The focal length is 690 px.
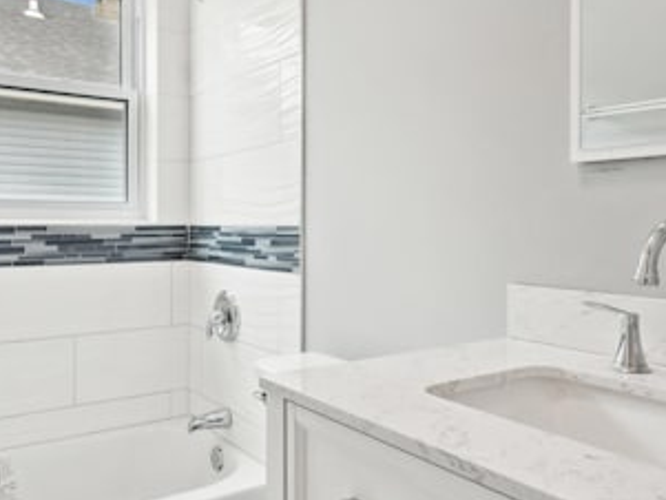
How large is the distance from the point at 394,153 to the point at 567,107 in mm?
473

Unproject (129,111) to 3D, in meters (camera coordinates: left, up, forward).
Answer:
(0.76, 0.52, 2.56)

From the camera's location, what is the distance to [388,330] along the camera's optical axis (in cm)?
164

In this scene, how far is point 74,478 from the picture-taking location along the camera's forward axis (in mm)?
2299

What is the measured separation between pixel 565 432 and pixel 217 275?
1548 millimetres

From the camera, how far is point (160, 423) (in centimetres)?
248

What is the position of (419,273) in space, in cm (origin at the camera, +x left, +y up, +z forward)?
(-19, -5, 154)

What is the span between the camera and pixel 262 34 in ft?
6.87

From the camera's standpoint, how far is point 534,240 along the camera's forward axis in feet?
4.18

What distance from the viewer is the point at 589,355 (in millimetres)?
1153

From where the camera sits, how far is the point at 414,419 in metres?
0.79

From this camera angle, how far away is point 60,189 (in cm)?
243

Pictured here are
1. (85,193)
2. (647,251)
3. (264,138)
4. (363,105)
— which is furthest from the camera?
(85,193)

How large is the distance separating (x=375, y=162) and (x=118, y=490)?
152 centimetres

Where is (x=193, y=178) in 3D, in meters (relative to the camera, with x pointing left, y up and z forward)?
(0.52, 0.27, 2.55)

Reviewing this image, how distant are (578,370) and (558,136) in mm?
430

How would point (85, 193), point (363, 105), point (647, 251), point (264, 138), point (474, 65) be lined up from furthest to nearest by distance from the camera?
point (85, 193) > point (264, 138) > point (363, 105) > point (474, 65) > point (647, 251)

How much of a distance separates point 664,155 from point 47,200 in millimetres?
2014

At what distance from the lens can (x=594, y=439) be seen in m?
1.02

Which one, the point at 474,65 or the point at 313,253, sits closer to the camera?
the point at 474,65

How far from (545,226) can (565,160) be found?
0.12 metres

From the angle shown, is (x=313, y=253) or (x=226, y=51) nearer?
(x=313, y=253)

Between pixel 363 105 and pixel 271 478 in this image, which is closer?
pixel 271 478
